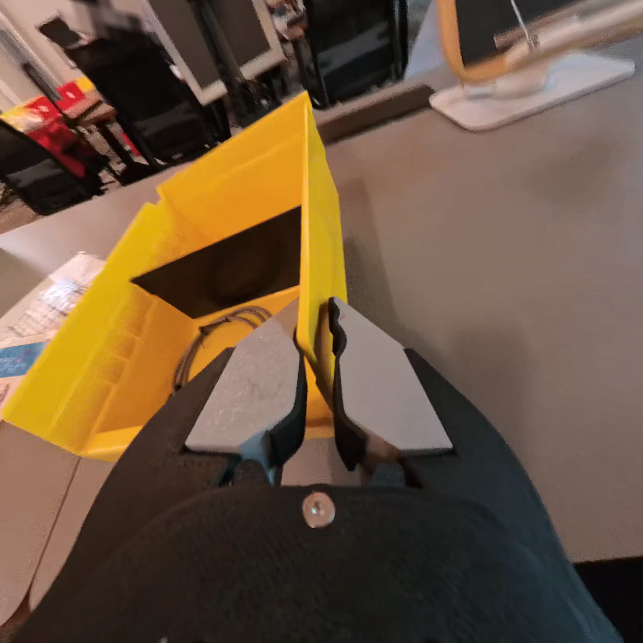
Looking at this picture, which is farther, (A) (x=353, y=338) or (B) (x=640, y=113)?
(B) (x=640, y=113)

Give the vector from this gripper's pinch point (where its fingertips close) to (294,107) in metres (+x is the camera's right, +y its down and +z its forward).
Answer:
(-0.025, -0.189, 0.104)

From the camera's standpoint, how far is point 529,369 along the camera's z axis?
19.6cm

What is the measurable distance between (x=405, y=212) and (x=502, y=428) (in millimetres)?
256

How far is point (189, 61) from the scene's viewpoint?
618mm

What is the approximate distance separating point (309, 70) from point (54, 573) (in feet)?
7.114

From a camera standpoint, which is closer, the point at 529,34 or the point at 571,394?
the point at 571,394

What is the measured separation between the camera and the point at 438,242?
28.9 centimetres

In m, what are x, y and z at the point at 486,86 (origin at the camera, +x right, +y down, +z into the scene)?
(0.267, -0.380, 0.435)

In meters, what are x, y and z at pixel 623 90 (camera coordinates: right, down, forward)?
(0.390, -0.299, 0.349)

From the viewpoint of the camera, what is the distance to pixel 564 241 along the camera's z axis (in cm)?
24.7

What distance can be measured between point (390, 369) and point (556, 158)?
0.392m

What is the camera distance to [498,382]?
0.645 ft

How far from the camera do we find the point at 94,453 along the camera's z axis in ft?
0.599

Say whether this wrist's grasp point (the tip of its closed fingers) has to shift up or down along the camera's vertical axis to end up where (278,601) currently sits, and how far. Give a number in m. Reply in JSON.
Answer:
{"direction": "down", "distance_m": 0.056}

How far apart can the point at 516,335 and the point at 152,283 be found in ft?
1.056

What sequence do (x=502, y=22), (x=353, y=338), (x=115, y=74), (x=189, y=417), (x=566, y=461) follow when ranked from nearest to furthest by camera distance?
(x=189, y=417) → (x=353, y=338) → (x=566, y=461) → (x=502, y=22) → (x=115, y=74)

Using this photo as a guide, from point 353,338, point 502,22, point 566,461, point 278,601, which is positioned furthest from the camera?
point 502,22

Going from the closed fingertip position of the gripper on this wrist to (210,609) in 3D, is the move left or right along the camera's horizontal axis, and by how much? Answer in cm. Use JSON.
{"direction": "left", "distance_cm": 1.6}

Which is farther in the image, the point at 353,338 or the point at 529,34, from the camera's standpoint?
the point at 529,34

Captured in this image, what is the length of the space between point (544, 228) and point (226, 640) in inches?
13.67

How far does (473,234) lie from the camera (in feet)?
0.923

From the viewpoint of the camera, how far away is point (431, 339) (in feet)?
0.752

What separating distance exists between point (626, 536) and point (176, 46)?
0.978 metres

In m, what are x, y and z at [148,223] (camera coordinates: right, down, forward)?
(-0.187, -0.106, 0.291)

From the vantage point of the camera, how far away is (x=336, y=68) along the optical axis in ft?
4.904

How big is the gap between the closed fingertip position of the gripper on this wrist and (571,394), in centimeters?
18.1
